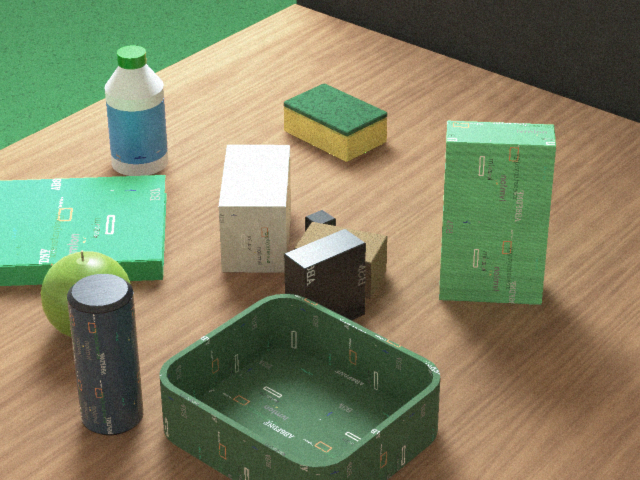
The estimated depth of the can at pixel 106,353 from the camera is one hundred twenty-three centimetres.
From the viewpoint of this photo, pixel 394,378 is one hundred thirty-one centimetres away.
Along the camera's viewing axis, the bottle at pixel 136,115 is one hundred sixty centimetres out.
Pixel 379,470 lies at a distance from the box at pixel 496,211 of about twenty-nine centimetres.
From the viewpoint of this photo, the box at pixel 496,211 is one hundred thirty-nine centimetres away.
Relative to the camera, the bin at pixel 299,396 sits at a depth of one hundred thirty-two centimetres.
